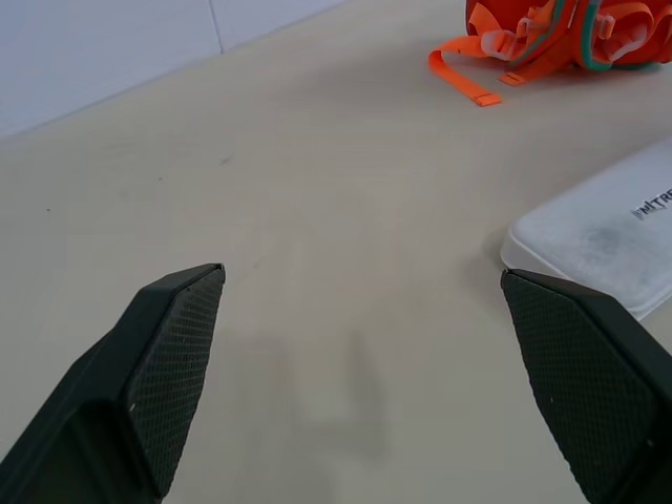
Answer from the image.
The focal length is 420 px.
The surface at (611, 20) appears at a camera distance of 327 mm.
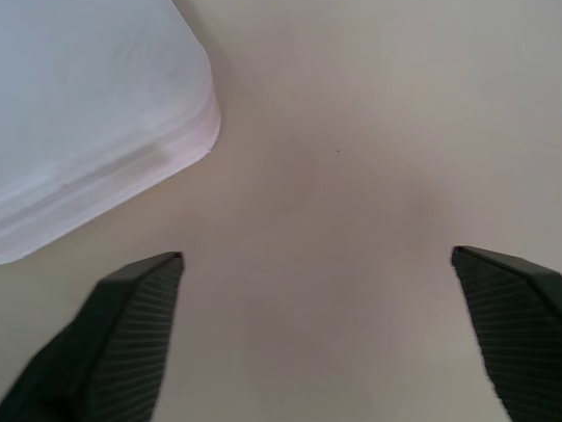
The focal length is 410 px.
The surface at (123, 146) appears at a camera distance of 107 mm.
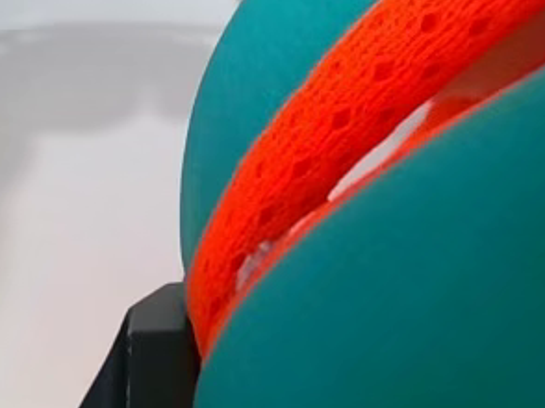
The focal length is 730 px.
The surface at (21, 275) appears at a camera distance of 272 mm.
